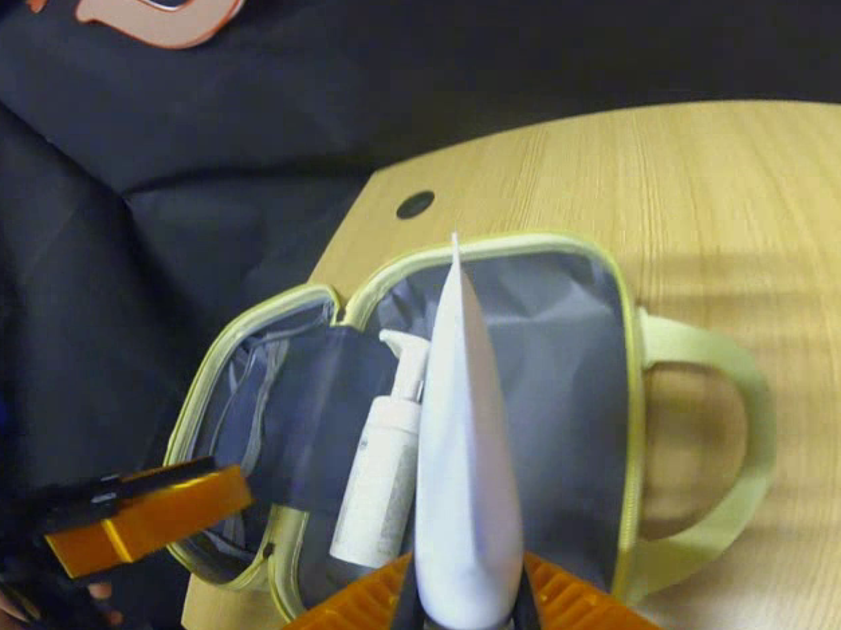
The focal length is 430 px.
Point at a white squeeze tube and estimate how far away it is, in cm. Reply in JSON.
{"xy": [470, 535], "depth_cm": 11.0}
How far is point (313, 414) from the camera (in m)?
0.29
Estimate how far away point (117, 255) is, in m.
0.51
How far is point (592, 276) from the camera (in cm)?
27.1
